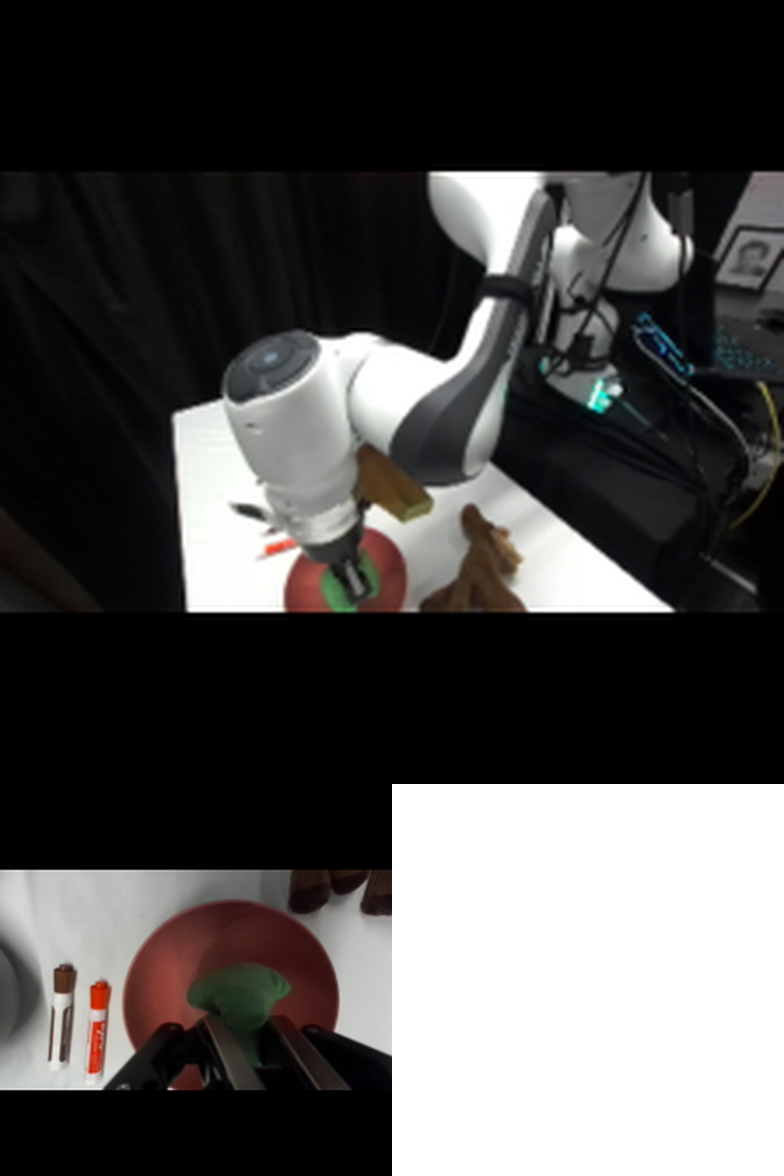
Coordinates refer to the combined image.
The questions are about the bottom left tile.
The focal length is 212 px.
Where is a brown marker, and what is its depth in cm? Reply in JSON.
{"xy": [62, 1015], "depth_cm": 23.0}
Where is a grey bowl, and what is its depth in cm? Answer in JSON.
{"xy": [11, 998], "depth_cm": 20.5}
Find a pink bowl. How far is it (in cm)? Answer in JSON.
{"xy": [167, 968], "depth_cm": 21.2}
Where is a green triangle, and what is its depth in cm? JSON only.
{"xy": [238, 993], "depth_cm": 12.7}
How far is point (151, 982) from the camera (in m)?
0.201
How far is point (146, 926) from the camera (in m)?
0.220
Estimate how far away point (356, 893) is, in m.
0.206
